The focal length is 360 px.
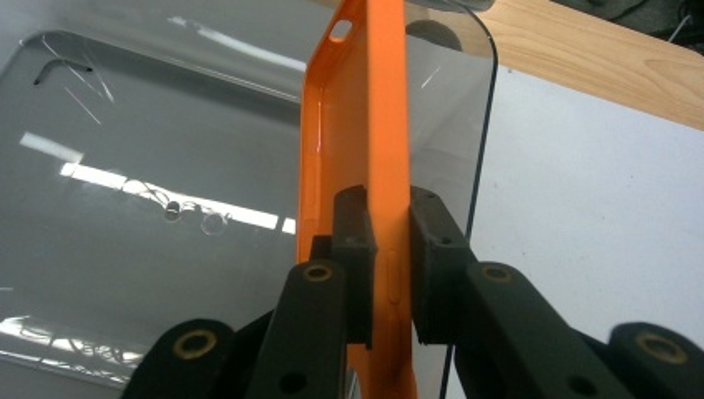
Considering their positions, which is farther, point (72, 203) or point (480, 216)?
point (480, 216)

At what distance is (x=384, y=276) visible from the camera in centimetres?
8.8

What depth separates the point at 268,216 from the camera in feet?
0.638

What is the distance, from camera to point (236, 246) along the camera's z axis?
18.8cm

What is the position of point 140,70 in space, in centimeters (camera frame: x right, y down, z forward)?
(-12.0, -7.3, 20.5)

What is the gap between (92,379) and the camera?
0.163m

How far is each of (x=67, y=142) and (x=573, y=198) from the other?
0.295 metres

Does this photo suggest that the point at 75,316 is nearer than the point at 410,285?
No

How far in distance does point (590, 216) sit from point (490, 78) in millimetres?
160

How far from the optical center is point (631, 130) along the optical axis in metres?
0.251

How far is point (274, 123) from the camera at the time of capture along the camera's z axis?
0.210 m

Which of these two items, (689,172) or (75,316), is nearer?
(75,316)

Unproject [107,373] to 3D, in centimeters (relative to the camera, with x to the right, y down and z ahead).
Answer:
(-11.2, 8.0, 16.4)

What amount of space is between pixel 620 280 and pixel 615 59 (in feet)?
0.630

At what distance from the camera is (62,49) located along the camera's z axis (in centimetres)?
20.0

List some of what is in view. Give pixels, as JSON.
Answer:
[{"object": "slim orange plastic phone case", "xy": [366, 125]}]

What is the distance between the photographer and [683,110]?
0.296 meters

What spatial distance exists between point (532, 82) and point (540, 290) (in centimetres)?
14.1
